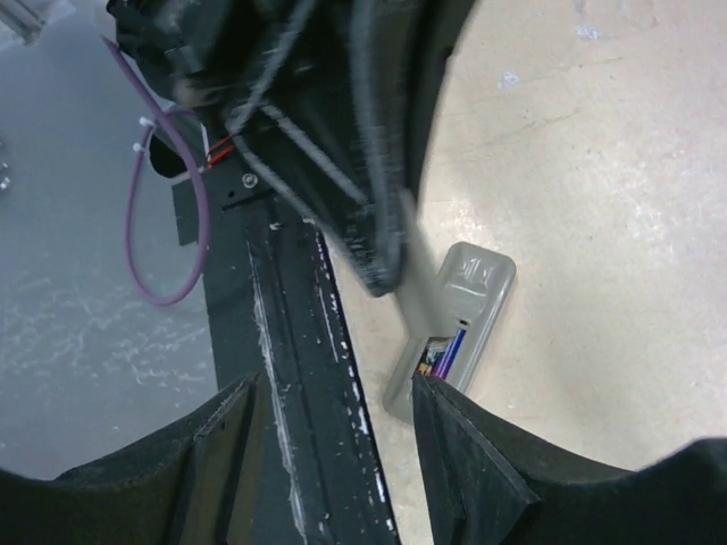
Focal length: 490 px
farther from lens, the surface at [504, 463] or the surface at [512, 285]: surface at [512, 285]
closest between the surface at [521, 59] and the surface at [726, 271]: surface at [726, 271]
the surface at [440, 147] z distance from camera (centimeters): 40.1
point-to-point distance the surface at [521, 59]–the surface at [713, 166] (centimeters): 16.1
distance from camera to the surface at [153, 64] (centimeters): 35.1
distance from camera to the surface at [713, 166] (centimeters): 33.8
